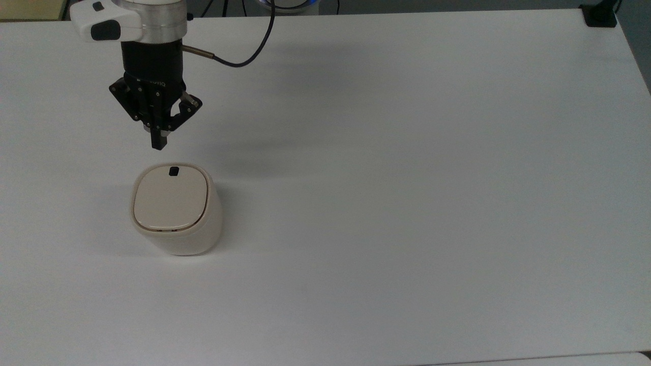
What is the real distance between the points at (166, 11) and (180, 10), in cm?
2.0
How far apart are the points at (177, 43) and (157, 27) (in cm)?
5.1
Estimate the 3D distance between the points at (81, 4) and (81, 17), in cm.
3.1
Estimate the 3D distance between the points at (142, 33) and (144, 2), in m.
0.036
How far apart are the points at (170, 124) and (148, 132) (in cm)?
4.8
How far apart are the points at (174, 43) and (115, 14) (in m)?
0.091
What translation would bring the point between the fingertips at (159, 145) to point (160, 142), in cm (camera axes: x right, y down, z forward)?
0.8, -0.3, -1.7
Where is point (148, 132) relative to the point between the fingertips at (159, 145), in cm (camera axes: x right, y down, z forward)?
-0.8, -1.7, -2.0
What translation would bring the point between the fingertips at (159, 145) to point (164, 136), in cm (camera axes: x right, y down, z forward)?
1.4, -1.1, -2.1
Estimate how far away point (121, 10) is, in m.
0.506
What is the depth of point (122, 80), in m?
0.621
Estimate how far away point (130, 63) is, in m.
0.564
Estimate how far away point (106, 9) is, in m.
0.509
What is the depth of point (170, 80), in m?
0.587
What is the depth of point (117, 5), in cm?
51.1
